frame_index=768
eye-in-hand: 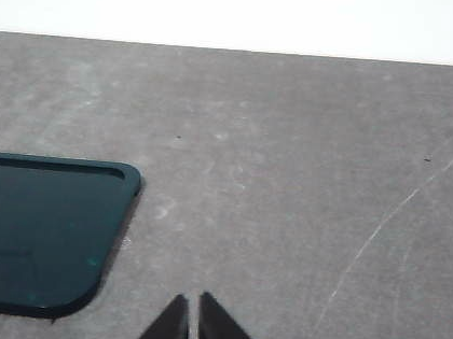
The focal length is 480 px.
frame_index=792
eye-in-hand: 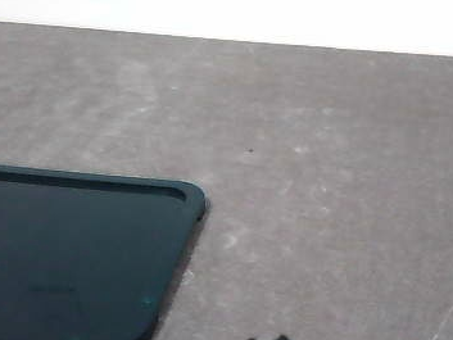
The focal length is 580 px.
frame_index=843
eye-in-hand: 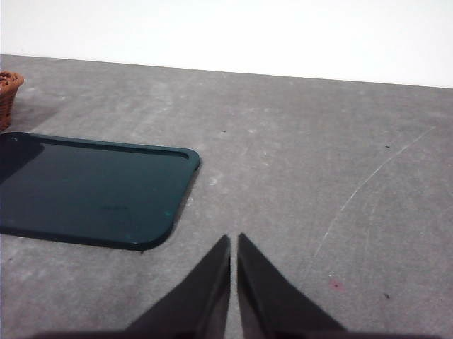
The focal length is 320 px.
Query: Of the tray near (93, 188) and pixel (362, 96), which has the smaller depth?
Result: tray near (93, 188)
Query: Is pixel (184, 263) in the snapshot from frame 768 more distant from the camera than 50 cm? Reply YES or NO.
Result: NO
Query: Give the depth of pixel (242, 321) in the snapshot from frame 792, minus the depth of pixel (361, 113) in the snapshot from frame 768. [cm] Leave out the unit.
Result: -24.3
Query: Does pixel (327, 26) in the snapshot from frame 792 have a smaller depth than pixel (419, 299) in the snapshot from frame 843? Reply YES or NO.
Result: NO
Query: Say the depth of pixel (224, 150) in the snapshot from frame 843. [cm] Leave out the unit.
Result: 41.6
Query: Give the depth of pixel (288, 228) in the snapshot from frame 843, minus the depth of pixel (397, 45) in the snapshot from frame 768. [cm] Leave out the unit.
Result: -38.7
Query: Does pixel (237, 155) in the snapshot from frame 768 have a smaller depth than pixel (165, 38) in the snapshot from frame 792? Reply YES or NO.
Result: YES
